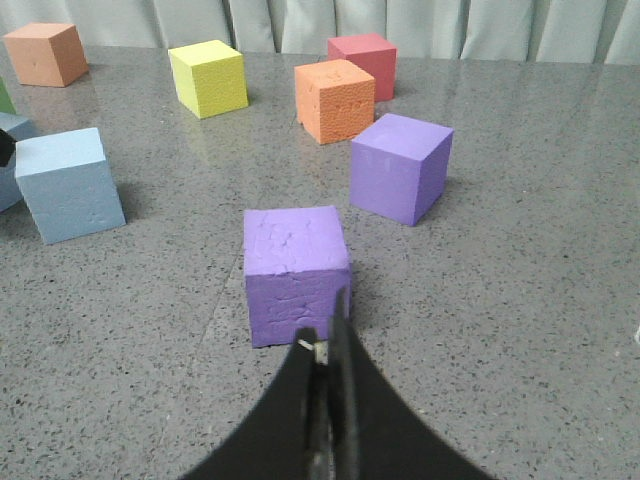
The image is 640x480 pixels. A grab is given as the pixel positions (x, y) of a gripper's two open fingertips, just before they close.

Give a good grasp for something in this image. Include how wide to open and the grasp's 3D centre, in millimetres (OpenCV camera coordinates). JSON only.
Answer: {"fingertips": [[346, 161], [453, 179]], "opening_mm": 87, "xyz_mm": [66, -47, 398]}

